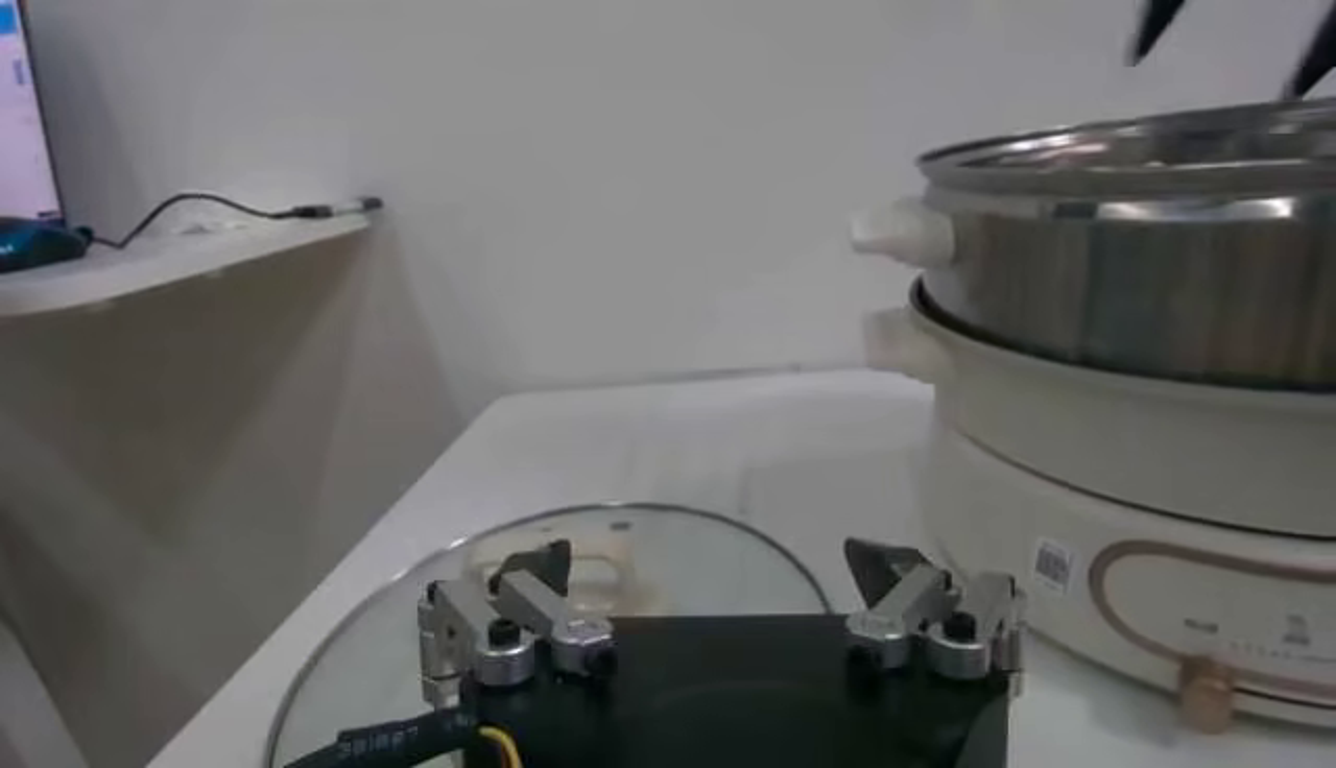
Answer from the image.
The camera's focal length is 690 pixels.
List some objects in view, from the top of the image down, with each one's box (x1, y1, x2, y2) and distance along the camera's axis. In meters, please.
stainless steel steamer pot: [854, 100, 1336, 390]; 0.226 m
white electric cooker: [854, 102, 1336, 733]; 0.251 m
white shelf: [0, 215, 367, 317]; 0.447 m
dark blue computer mouse: [0, 217, 90, 273]; 0.511 m
glass pot lid: [267, 503, 831, 768]; 0.343 m

